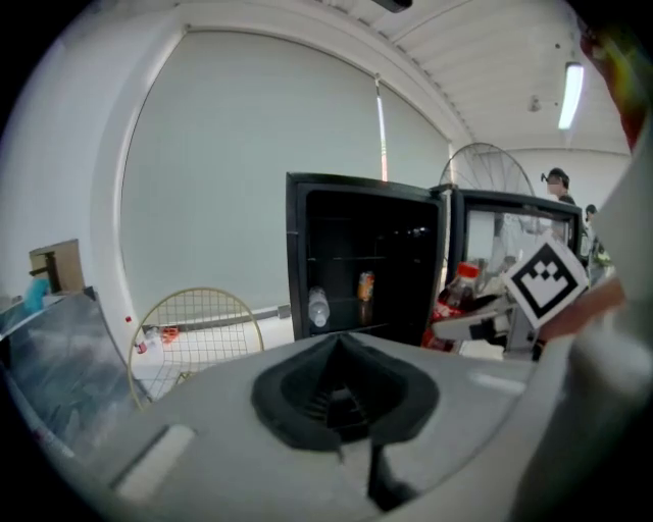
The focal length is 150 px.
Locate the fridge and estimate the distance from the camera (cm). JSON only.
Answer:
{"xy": [357, 246], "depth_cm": 63.6}

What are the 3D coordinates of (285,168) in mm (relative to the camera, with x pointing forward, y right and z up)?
(800, -281, 527)

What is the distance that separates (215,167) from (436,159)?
2419 millimetres

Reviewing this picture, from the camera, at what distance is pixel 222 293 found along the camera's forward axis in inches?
21.61

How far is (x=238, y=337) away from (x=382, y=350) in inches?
35.82

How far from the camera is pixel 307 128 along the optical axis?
810 mm

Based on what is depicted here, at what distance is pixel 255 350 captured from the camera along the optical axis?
64.7 cm

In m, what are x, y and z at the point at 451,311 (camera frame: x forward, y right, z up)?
(0.176, 0.163, -0.073)

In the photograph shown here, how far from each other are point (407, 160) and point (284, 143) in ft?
4.062

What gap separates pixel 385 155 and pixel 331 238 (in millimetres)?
1105

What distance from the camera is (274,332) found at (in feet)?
2.553

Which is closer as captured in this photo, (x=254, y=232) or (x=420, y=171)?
(x=254, y=232)

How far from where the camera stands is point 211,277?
694 mm

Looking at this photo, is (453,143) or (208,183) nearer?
(208,183)

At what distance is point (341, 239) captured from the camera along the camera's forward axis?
61.2 centimetres

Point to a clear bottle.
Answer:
(318, 307)

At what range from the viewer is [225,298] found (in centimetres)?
73.5

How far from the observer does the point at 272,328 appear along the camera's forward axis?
806mm
